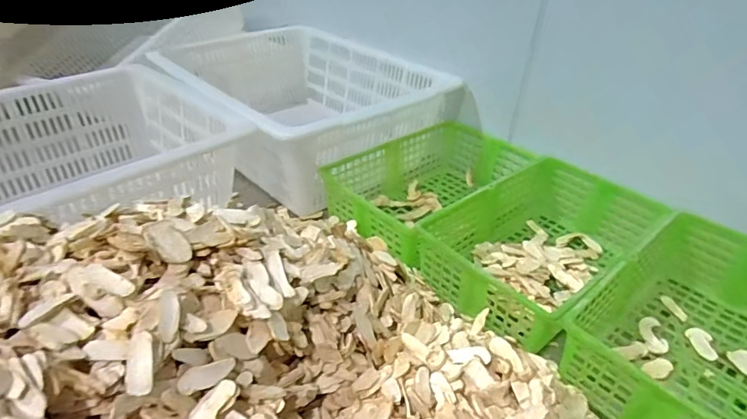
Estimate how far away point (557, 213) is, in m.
0.627
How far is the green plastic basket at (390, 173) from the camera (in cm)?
81.6
